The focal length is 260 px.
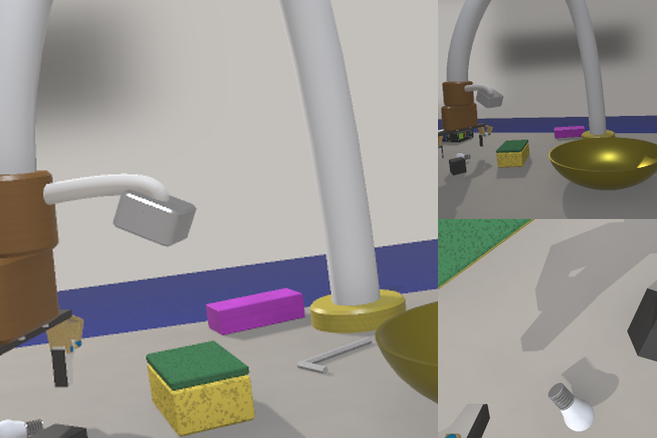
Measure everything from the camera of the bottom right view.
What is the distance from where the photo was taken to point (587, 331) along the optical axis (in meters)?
0.153

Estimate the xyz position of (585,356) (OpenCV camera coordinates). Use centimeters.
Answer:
(2.3, 1.7, 16.0)

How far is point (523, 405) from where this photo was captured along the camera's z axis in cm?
18.0

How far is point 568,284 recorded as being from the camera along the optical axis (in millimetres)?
142

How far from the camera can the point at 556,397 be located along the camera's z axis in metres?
0.157

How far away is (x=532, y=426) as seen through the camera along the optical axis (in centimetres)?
18.8

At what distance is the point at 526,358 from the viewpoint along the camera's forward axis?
0.164 metres

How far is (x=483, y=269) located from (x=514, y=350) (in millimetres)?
50

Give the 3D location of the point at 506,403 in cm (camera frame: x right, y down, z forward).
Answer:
(-2.7, 5.0, 18.1)

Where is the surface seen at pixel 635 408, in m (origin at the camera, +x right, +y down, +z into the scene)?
(0.060, 0.055, 0.175)

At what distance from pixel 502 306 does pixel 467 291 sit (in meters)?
0.020

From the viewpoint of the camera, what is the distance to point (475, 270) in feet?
0.468

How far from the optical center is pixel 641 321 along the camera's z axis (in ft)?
0.440

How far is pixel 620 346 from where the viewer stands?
0.155m

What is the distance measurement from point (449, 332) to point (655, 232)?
0.411 ft

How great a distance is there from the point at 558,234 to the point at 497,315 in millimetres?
56
